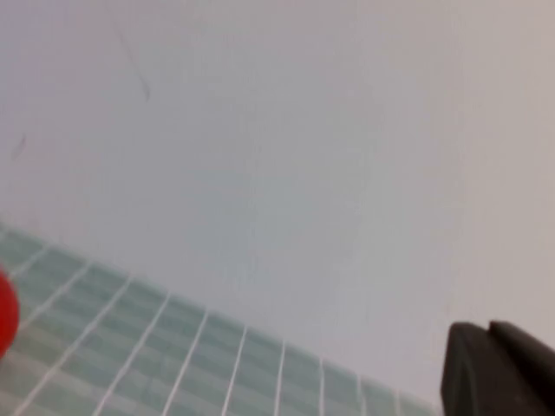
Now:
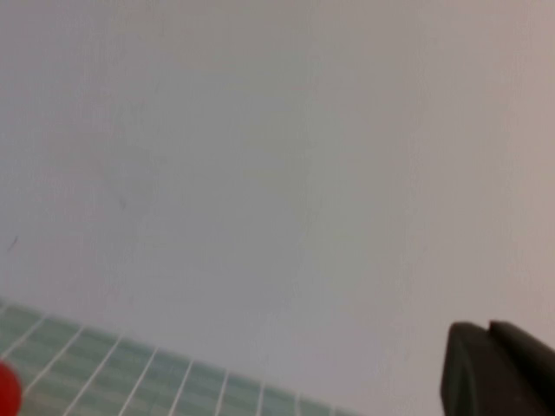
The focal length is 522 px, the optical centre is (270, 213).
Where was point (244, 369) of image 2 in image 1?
[264, 327]
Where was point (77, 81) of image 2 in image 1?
out of view
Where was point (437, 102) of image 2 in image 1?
out of view
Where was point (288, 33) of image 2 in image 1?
out of view
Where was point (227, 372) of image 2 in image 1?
[246, 326]
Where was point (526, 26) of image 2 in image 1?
out of view
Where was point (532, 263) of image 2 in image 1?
out of view
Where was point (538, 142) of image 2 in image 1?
out of view
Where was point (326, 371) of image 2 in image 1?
[355, 333]
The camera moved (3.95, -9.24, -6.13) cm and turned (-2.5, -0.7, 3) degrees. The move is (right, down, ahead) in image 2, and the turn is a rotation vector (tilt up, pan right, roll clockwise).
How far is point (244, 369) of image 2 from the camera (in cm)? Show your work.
Same point in image 1: (264, 327)
Lens distortion: small
With the camera's turn undone = (264, 327) rotated by (2.5, 0.7, -3) degrees = (276, 303)
Shift in y = 303 - 369 = -66 px
Pixels from centre = 303 - 213 = 90 px
Depth = (focal length * move down - pixels from centre * move ahead) / shift = (522 * (-9.24) - 90 * (-6.13)) / (-66) = (-4823.28 - (-551.7)) / (-66) = -4271.58 / (-66) = 64.7 cm
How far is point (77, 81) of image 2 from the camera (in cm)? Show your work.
Same point in image 1: out of view, so can't triangulate
Depth by eye ~ 54.4 cm
